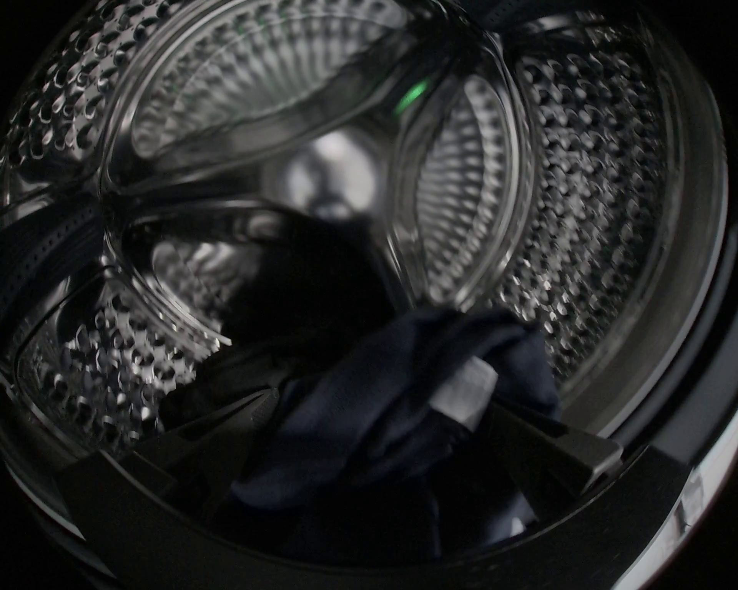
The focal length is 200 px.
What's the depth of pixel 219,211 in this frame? 13.1 cm.
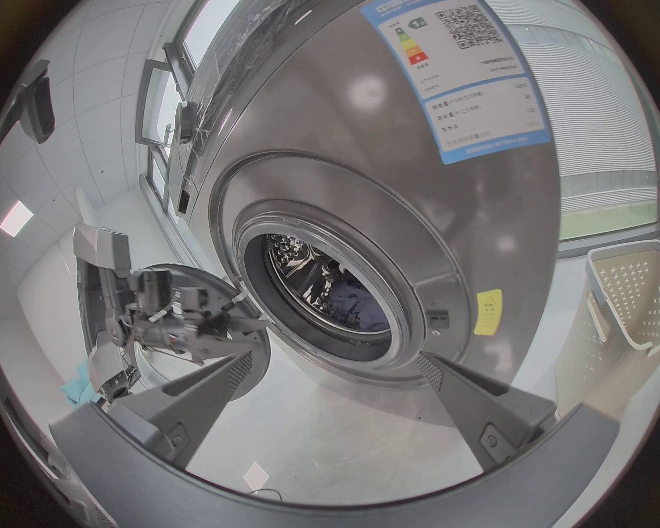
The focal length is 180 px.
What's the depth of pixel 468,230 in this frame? 9.6 cm.
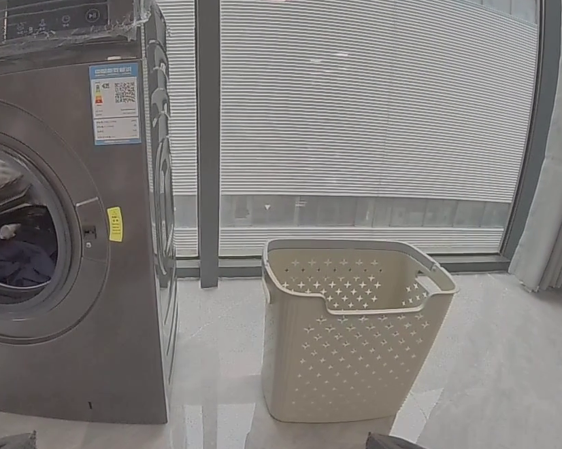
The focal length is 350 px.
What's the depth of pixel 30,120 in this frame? 41.7 cm.
